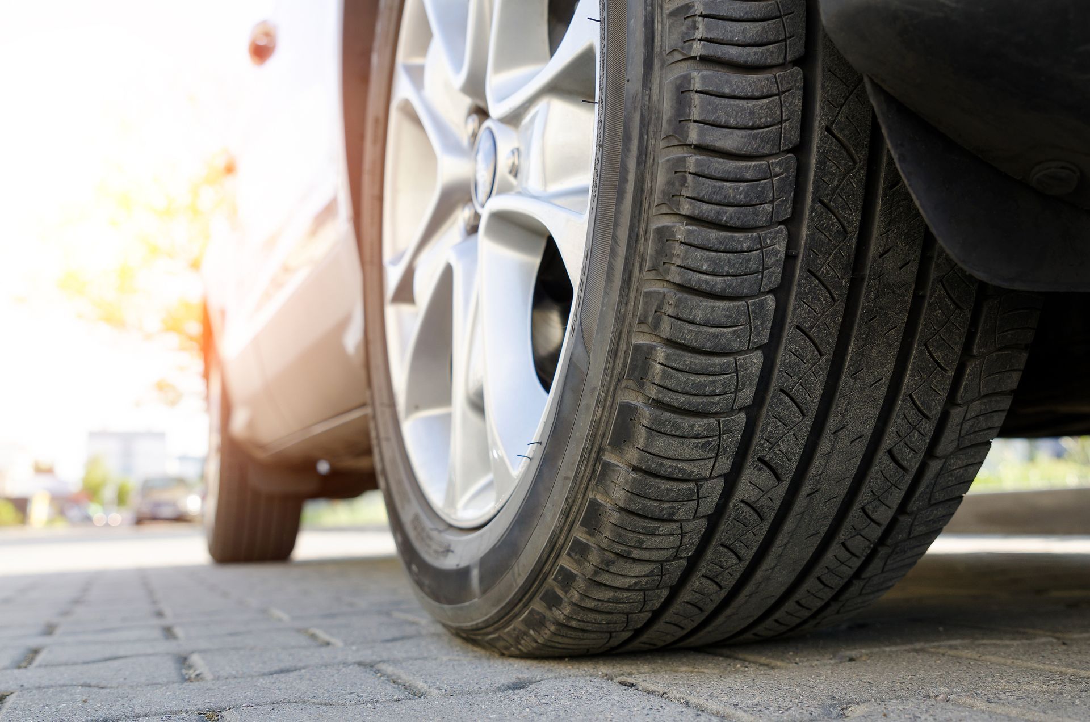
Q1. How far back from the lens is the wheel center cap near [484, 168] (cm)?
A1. 80.9 centimeters

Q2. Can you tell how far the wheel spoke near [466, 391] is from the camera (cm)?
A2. 82.2 centimeters

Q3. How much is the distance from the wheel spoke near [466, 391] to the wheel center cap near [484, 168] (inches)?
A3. 5.4 inches

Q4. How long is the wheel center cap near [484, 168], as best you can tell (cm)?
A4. 5.0 centimeters

